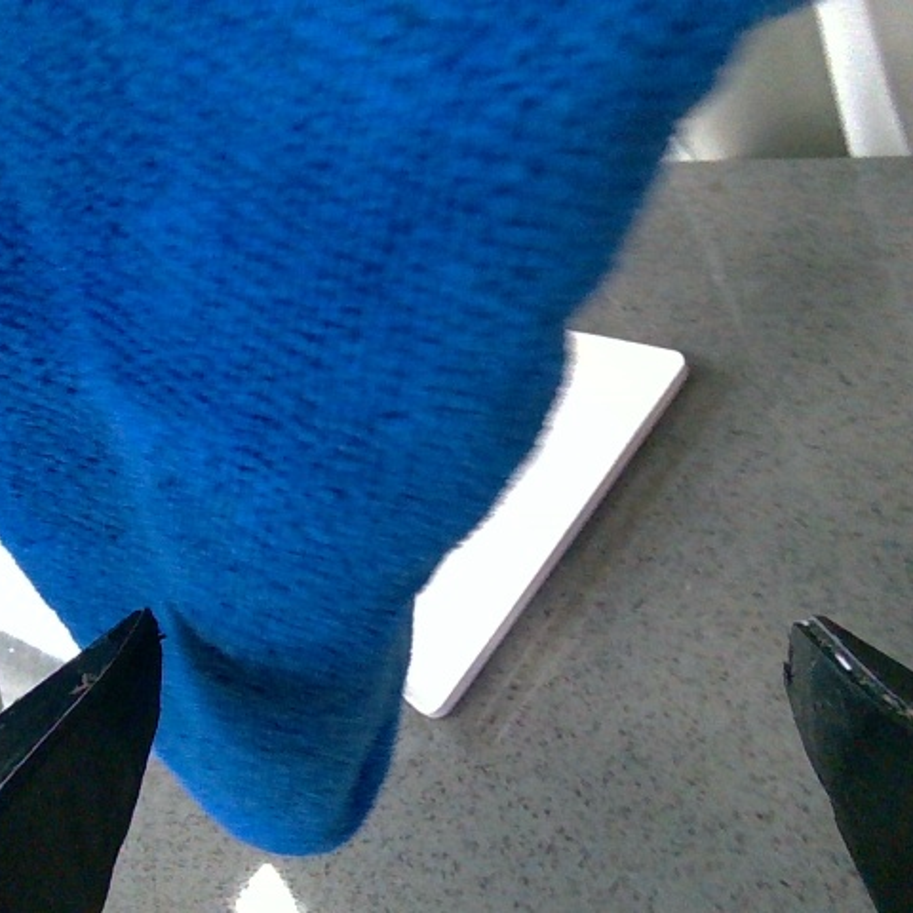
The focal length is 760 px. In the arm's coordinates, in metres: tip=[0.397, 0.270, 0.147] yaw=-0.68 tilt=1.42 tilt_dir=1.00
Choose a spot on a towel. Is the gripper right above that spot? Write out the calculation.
Towel: pixel (225, 381)
Going straight down, the gripper lands at: (457, 635)
Offset right in the image ~ 0.003 m
Offset up in the image ~ -0.001 m
Image right, in the arm's axes = (cos(yaw), sin(yaw)) = (cos(-0.68), sin(-0.68)) = (0.778, -0.629)
Image up, in the arm's axes = (-sin(yaw), cos(yaw)) = (0.629, 0.778)
Move = offset right * image right + offset up * image up = 0.003 * (0.778, -0.629) + (-0.001) * (0.629, 0.778) = (0.002, -0.003) m
Goal = tip + move = (0.397, 0.270) + (0.002, -0.003) = (0.399, 0.267) m
Length of the move = sqrt(0.002**2 + (-0.003)**2) = 0.004 m
Lined up (within 0.02 m)? 0.004 < 0.02, so yes
